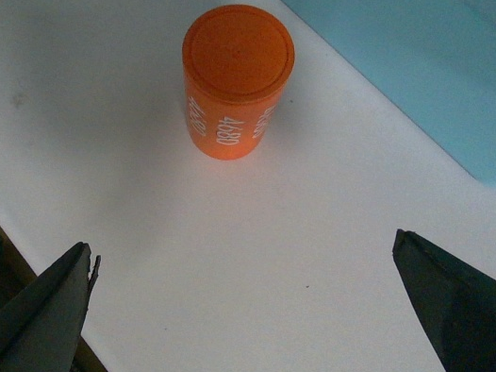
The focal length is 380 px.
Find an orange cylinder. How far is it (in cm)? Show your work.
Pixel: (239, 50)
Edges: (183, 60), (277, 100)
Size in pixels = √((277 - 183)² + (100 - 60)²) = 102 px
Physical size ≈ 4.4 cm
Distance = focal length × physical size / size in pixels = 380 × 4.4 / 102 = 16.4 cm
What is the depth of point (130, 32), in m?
0.256
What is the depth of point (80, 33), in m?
0.256
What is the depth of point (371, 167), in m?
0.228
